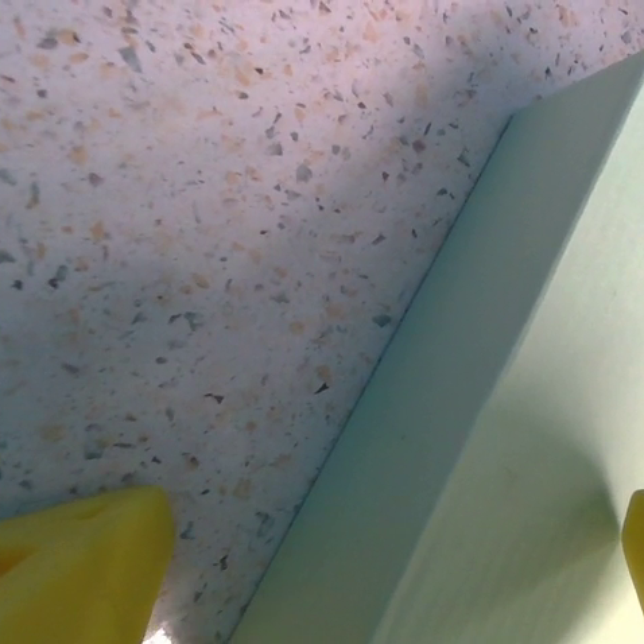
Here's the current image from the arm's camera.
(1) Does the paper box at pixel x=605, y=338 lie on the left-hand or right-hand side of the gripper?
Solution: right
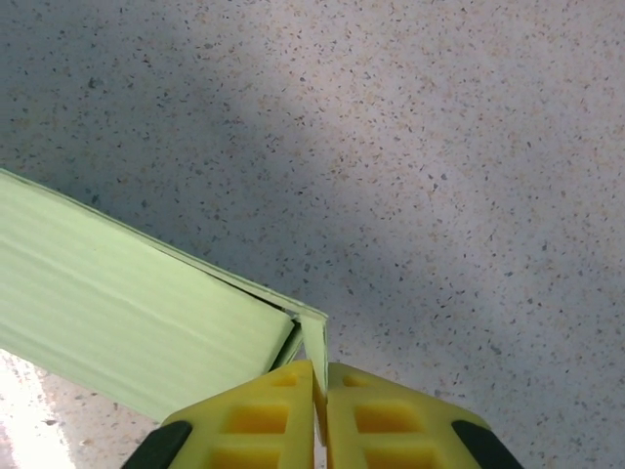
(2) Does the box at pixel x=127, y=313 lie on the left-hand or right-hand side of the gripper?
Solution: left
